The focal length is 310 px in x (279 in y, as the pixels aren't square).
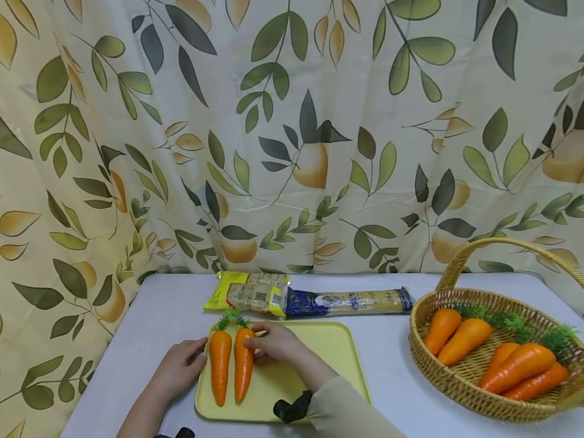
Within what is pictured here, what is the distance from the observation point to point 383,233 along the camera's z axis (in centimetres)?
76.8

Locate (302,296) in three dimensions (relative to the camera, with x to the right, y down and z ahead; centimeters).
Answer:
(2.3, 19.9, 73.7)

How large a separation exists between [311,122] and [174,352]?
0.572 meters

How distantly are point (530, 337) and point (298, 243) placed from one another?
47.5 cm

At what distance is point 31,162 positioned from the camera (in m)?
0.405

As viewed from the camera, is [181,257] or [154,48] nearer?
[154,48]

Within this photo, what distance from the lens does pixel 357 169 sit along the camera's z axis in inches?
26.88

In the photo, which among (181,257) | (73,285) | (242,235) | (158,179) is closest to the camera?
(73,285)

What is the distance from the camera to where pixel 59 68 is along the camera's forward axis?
16.94 inches

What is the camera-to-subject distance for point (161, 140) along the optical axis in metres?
0.612

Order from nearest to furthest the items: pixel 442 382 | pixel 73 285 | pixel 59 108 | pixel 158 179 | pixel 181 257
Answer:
pixel 59 108, pixel 73 285, pixel 442 382, pixel 158 179, pixel 181 257

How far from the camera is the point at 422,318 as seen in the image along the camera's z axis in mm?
705

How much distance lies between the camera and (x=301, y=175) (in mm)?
704

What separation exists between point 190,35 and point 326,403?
2.276 ft

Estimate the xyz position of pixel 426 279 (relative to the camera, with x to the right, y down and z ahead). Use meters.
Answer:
(0.327, 0.166, 0.848)

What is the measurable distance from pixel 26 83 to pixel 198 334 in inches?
24.66

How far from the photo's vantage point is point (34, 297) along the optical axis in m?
0.418

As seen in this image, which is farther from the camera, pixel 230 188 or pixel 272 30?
pixel 230 188

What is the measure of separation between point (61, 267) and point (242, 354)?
0.386m

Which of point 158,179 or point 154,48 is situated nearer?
point 154,48

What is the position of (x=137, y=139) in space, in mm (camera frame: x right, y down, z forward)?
(-329, -191, 623)

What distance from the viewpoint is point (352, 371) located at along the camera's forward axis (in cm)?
60.6

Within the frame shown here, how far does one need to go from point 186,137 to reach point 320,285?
0.511 metres
